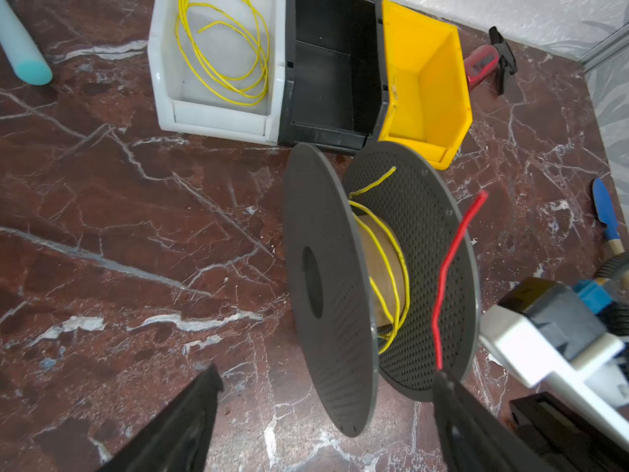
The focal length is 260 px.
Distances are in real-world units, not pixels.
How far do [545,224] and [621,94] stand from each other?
428 millimetres

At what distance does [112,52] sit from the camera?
1.018ft

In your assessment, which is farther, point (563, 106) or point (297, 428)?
point (563, 106)

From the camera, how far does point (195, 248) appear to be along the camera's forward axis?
0.291 meters

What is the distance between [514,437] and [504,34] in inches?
30.14

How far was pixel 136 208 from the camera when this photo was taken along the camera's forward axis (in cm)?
28.5

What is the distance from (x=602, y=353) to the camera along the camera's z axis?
11.7 cm

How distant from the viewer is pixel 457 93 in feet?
1.150

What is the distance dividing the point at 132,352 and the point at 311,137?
0.278m

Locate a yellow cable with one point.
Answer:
(394, 245)

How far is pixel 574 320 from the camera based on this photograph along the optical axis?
122 millimetres

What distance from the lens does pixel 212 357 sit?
275mm

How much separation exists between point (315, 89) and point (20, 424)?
0.440 meters

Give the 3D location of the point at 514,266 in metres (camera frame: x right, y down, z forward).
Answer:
(0.319, 0.045, 0.408)

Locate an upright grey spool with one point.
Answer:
(329, 286)

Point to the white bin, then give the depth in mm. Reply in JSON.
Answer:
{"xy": [161, 82], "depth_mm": 256}

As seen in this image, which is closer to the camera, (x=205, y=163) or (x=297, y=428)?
(x=297, y=428)

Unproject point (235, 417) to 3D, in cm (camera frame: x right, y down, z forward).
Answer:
(-7.9, 17.1, 27.0)

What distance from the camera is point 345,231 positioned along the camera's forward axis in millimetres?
147

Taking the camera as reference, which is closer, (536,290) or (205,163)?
(536,290)
